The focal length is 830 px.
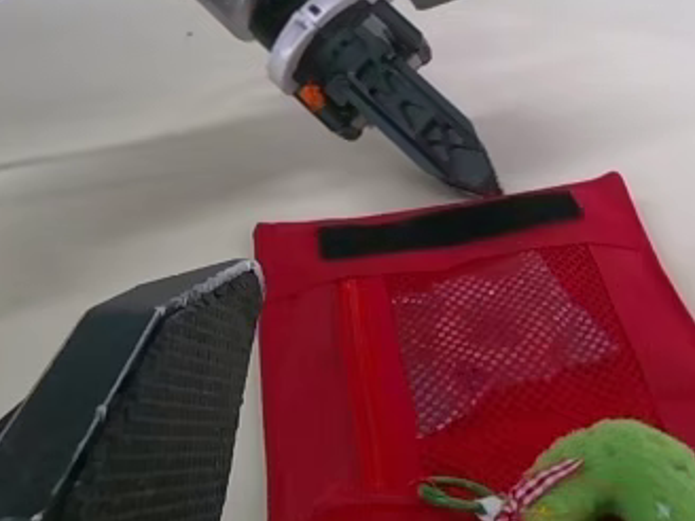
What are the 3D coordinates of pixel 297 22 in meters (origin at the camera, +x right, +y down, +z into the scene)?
(-0.022, -0.110, 0.385)

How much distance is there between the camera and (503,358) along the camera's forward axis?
326 mm

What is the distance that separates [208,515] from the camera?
8.4 centimetres

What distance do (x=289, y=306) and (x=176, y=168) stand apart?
11.6 cm

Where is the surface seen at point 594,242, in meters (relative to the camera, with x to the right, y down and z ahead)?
(0.113, -0.008, 0.370)

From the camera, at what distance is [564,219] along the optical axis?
383 millimetres

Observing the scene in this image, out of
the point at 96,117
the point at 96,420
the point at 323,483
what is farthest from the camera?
the point at 96,117

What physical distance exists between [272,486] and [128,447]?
23.6 centimetres

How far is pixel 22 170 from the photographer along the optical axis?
436 millimetres

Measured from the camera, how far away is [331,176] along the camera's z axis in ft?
1.39

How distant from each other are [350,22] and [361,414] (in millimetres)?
184

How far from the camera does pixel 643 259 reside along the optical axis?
0.36m

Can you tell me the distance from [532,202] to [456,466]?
0.502 ft

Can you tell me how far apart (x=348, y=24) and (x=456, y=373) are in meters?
0.17

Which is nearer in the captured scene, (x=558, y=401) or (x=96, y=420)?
(x=96, y=420)

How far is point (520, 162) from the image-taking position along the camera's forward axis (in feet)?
1.39

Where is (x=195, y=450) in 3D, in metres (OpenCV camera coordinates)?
(-0.014, 0.018, 0.082)

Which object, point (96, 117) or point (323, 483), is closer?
point (323, 483)

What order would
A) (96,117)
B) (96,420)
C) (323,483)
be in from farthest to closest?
(96,117) > (323,483) > (96,420)

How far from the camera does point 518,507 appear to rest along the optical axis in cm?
24.6

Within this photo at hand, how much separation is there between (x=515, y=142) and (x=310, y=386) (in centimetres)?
18.7

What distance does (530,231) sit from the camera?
38.0 cm

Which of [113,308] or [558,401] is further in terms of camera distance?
[558,401]
